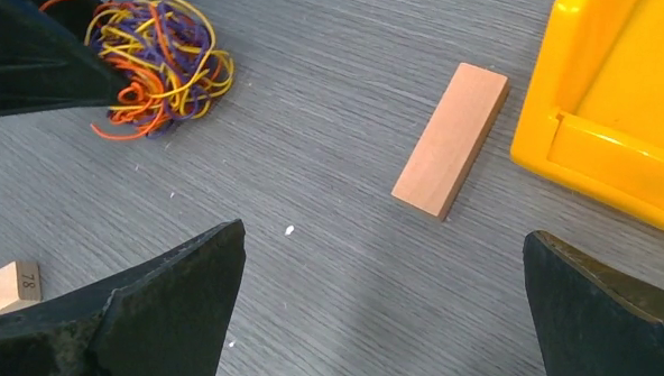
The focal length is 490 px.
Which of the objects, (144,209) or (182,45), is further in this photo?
(144,209)

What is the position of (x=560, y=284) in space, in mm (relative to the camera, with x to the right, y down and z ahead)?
(55, 23, 112)

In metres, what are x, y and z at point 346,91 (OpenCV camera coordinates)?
(0.009, -0.053, 0.268)

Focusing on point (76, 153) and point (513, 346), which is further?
point (76, 153)

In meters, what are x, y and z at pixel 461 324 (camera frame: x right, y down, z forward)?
(0.057, 0.060, 0.208)

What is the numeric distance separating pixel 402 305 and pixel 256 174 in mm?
109

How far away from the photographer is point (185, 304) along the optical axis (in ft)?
0.374

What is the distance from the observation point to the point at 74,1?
292mm

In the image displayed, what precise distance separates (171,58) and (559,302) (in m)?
0.225

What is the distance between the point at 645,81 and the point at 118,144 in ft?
0.985

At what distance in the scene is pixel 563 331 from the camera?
110mm

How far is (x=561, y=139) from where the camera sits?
17.5 centimetres

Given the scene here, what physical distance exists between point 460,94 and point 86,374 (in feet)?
0.632

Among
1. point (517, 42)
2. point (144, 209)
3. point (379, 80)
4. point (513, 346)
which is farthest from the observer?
point (144, 209)

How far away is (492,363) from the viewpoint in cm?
19.8

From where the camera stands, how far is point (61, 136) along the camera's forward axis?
13.53 inches

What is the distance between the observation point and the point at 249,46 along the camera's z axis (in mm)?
306

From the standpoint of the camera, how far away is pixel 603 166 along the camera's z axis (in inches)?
6.65

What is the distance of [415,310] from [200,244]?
122 mm

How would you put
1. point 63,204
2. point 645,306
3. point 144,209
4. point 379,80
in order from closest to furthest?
1. point 645,306
2. point 379,80
3. point 144,209
4. point 63,204

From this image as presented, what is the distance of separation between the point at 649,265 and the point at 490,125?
0.301 ft

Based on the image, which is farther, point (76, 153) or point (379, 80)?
point (76, 153)

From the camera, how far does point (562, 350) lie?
11.0 cm
